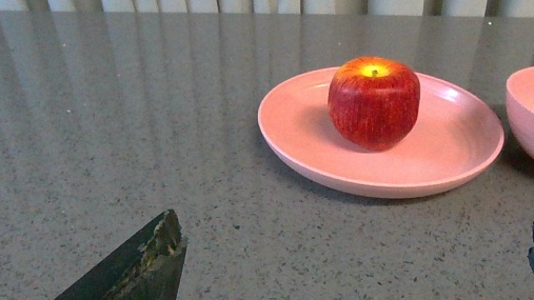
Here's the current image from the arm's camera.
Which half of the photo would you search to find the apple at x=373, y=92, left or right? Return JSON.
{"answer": "right"}
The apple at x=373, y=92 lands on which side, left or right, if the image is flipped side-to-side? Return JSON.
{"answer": "left"}
